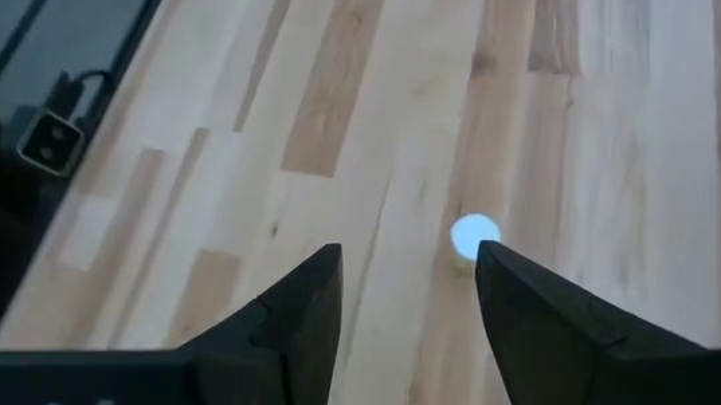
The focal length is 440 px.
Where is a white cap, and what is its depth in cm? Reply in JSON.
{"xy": [466, 232], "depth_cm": 24.1}
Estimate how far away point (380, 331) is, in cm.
28.8
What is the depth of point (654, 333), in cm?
6.1
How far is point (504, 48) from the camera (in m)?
0.354
